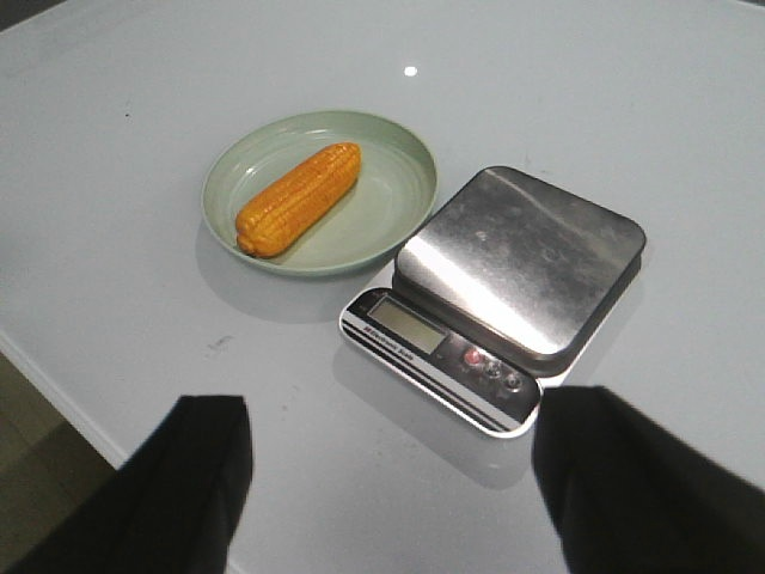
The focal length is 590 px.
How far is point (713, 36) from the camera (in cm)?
64.9
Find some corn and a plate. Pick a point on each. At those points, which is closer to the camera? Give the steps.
Corn: at (280, 214), depth ≈ 44.5 cm
Plate: at (391, 197), depth ≈ 50.0 cm
Comparison: 44.5 < 50.0
Closer: corn
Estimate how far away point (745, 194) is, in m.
0.492
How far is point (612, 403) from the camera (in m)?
0.103
